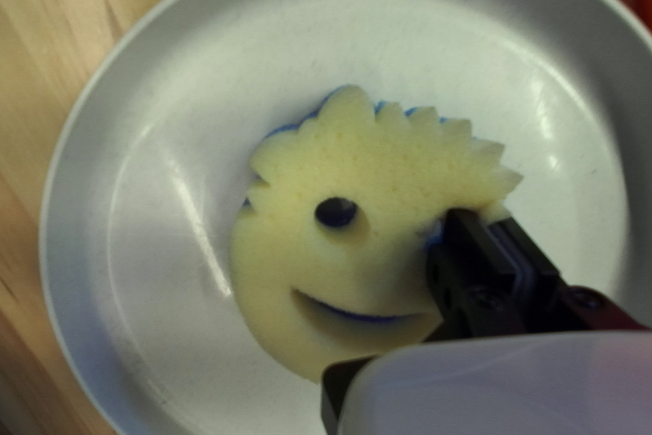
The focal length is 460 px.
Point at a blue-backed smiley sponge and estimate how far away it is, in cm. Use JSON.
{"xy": [366, 170], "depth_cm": 14.4}
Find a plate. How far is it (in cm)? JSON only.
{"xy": [550, 69], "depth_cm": 17.2}
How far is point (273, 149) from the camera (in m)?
0.145
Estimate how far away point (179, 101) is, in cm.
17.2
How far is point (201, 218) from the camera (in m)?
0.188
